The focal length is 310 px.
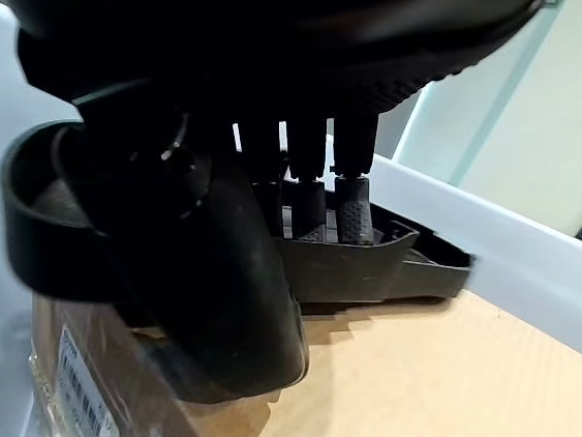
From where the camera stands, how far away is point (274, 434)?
0.08 meters

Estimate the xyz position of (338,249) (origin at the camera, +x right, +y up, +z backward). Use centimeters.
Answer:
(1.6, -1.0, -10.6)

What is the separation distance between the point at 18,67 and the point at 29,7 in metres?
0.19

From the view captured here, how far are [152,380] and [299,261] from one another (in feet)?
0.18

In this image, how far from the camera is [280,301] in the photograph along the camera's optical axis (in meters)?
0.08

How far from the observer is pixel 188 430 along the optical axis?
78 millimetres

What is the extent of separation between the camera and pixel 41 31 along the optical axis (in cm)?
4.4

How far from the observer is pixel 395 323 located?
0.15 meters

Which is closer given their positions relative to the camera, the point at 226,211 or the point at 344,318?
the point at 226,211

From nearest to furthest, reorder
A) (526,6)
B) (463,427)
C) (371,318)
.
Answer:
(526,6) < (463,427) < (371,318)

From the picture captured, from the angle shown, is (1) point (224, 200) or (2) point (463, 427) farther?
(2) point (463, 427)

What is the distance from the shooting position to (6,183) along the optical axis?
0.208 ft

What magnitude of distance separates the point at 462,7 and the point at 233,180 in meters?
0.04

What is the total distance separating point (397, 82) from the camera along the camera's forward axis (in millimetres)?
63

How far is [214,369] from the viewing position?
0.245ft

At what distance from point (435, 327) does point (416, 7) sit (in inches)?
6.03

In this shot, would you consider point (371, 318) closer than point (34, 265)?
No

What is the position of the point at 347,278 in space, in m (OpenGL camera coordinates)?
(0.021, -0.022, -0.117)

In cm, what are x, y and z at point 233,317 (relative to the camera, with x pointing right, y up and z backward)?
(-1.3, -2.2, -6.9)

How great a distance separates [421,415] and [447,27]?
11.6 cm

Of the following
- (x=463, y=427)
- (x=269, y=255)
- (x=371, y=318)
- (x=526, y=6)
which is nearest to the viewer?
(x=526, y=6)

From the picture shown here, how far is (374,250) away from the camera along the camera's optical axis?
0.12 metres
